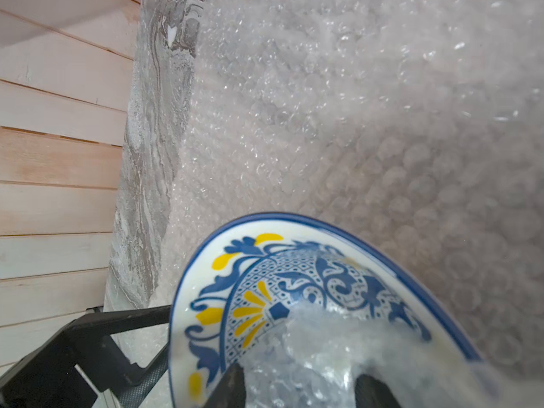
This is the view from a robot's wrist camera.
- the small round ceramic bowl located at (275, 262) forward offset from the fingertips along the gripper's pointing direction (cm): 2.7
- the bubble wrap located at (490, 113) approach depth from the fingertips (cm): 4.1
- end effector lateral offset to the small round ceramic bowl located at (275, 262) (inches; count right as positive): -0.5
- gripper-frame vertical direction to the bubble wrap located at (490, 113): up
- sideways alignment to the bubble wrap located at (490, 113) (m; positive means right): 0.063
